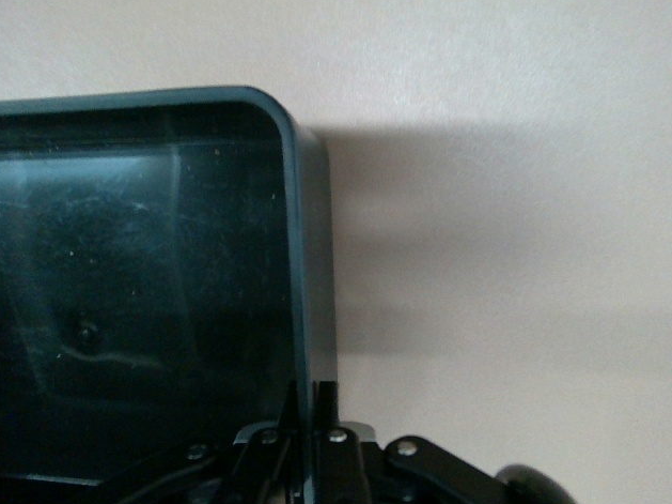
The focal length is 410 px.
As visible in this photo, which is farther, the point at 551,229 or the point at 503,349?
the point at 503,349

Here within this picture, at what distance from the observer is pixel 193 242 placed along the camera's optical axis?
219mm

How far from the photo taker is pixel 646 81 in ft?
0.561

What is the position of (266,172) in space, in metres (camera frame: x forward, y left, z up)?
(0.203, 0.034, 0.039)

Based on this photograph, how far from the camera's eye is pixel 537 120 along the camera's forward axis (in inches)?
7.15

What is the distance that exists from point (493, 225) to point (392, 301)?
0.206ft

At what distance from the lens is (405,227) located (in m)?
0.205

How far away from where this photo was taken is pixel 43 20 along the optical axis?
20.2cm

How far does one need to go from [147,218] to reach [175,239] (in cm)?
1.8

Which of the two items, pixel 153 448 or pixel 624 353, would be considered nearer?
pixel 624 353

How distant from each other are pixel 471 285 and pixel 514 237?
31 millimetres

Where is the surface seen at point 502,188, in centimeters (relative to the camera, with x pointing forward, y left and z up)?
(19.2, -7.8, 2.9)

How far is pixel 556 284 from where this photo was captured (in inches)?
7.91

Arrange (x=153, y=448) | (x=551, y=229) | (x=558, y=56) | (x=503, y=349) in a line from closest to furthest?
1. (x=558, y=56)
2. (x=551, y=229)
3. (x=503, y=349)
4. (x=153, y=448)

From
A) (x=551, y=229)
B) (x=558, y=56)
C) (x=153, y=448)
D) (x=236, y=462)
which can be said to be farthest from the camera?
(x=153, y=448)

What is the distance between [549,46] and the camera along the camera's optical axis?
6.80 inches

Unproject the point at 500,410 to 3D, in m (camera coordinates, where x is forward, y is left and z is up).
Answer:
(0.226, -0.091, -0.087)

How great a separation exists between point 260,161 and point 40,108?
94 millimetres

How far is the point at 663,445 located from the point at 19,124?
33.3cm

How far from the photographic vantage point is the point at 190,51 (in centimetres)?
19.5

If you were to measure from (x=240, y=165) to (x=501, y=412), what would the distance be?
0.629ft

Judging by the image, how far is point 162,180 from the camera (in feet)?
0.694
